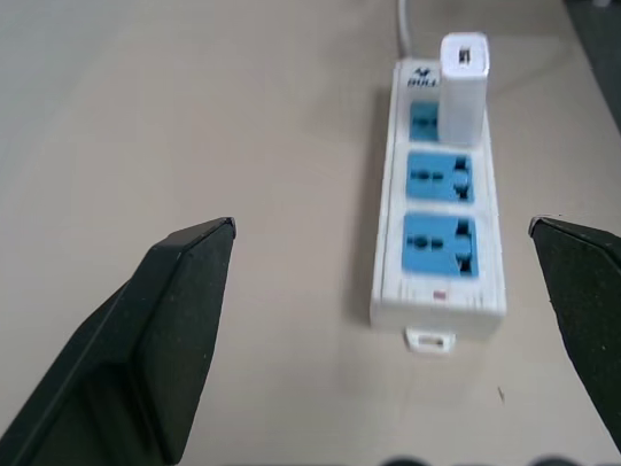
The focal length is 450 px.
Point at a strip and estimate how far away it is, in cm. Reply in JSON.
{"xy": [442, 227], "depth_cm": 21.2}
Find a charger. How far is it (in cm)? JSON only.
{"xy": [464, 88], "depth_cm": 21.4}
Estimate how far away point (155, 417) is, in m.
0.064
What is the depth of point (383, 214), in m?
0.222
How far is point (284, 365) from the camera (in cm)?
20.8
